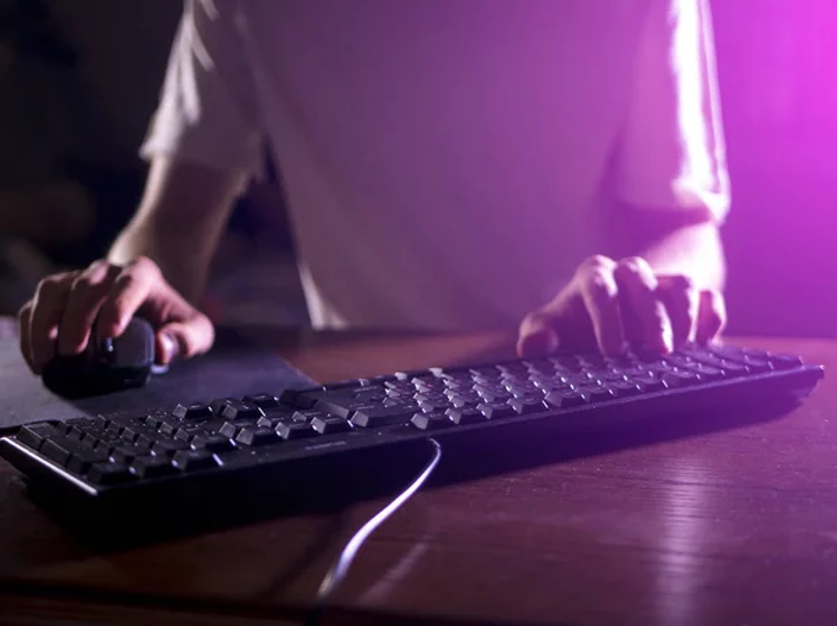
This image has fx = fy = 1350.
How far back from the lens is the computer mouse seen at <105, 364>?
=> 82 centimetres.
